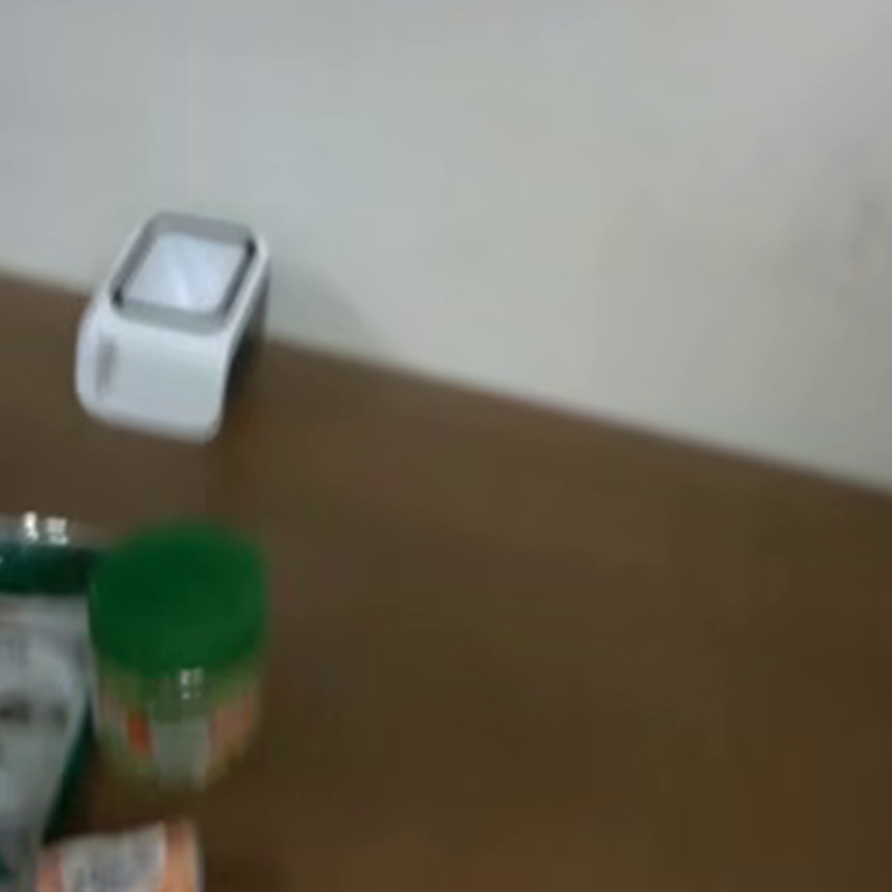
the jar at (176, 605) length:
102 millimeters
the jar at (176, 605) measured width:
59 millimeters
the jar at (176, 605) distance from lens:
356 millimeters
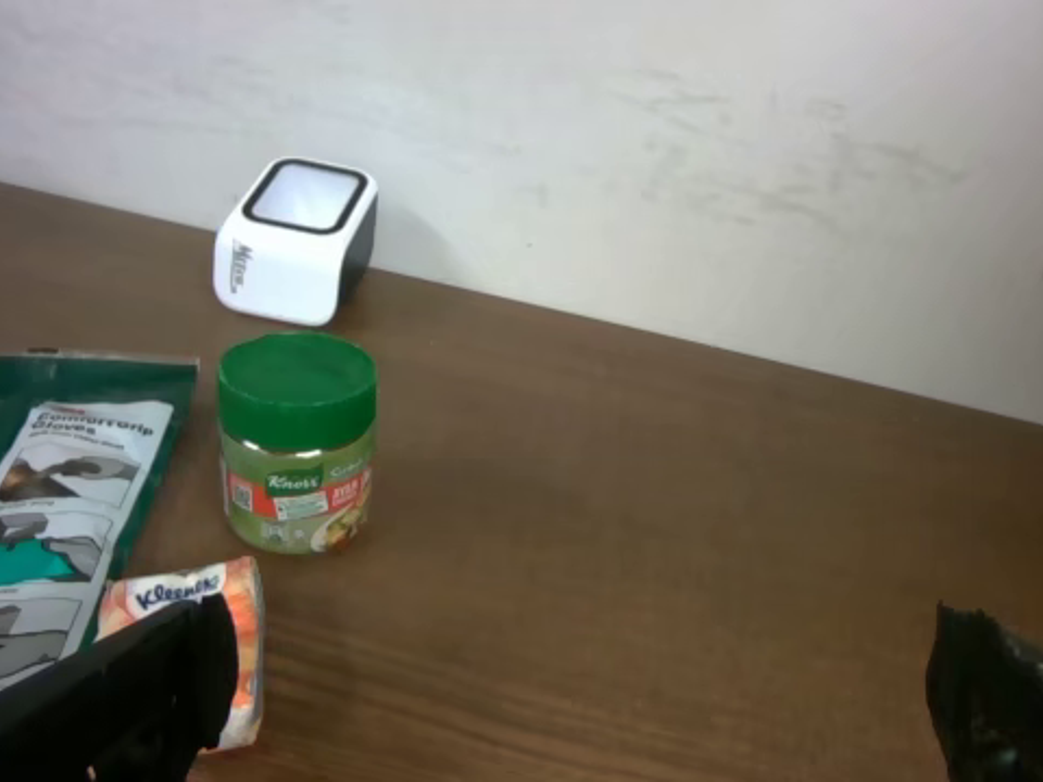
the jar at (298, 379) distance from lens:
302 millimeters
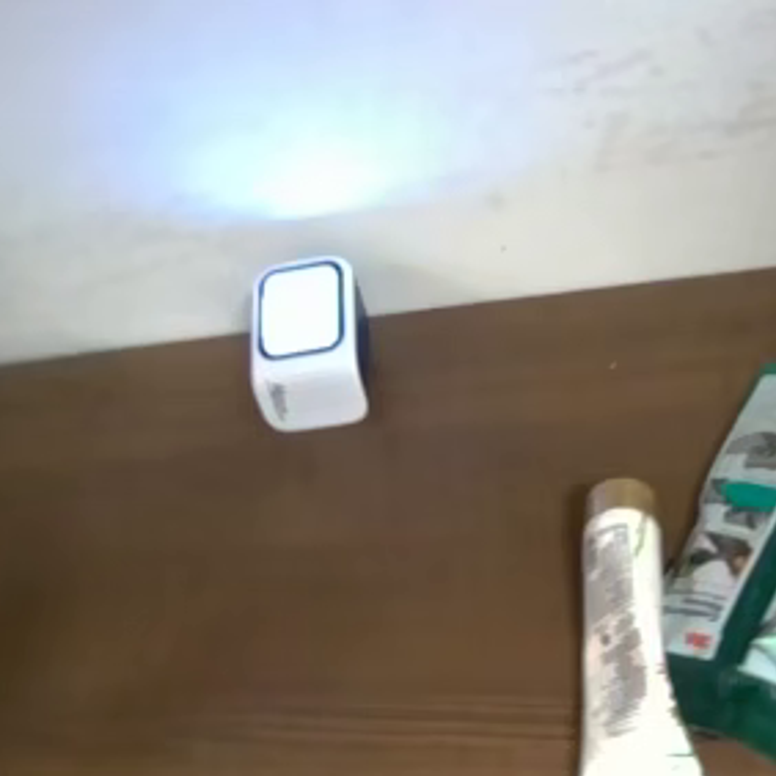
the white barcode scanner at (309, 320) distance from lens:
728 millimeters
